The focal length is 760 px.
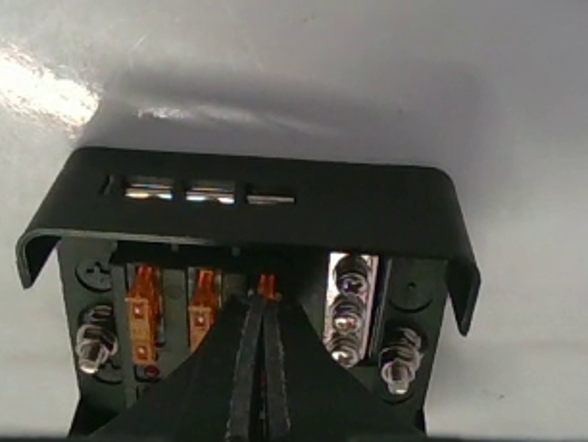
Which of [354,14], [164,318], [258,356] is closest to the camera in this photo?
[258,356]

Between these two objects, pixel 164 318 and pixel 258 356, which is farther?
pixel 164 318

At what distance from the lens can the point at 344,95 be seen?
152 millimetres

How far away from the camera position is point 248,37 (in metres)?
0.15

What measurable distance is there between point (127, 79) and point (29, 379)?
0.10 metres

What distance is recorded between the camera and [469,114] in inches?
6.04

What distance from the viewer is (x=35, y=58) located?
0.493 feet

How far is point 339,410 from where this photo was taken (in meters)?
0.09

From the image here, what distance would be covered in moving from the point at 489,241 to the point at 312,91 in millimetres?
54

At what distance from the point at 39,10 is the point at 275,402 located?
0.10 meters

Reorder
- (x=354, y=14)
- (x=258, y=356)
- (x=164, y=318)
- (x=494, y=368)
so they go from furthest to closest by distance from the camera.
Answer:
(x=494, y=368) > (x=164, y=318) > (x=354, y=14) > (x=258, y=356)

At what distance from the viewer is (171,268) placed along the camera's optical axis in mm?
156

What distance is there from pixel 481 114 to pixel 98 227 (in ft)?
0.26

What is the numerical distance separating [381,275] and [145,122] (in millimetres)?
60

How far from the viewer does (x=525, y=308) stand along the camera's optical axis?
18.3 centimetres

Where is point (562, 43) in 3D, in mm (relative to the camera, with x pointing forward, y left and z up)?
(144, -51, 34)

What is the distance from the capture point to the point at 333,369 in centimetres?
10.1

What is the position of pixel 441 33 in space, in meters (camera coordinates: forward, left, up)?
(0.144, -0.028, 0.036)

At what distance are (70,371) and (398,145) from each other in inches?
4.34

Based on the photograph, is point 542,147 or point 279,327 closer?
point 279,327

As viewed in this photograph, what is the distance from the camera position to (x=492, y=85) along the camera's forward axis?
0.491 ft

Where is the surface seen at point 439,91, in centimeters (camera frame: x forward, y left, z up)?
(15.1, -2.9, 2.6)

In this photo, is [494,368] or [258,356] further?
[494,368]
